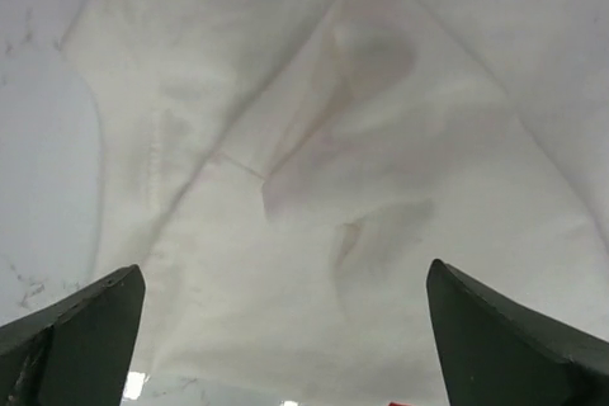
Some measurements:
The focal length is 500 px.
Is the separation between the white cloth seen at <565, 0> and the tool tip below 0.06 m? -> No
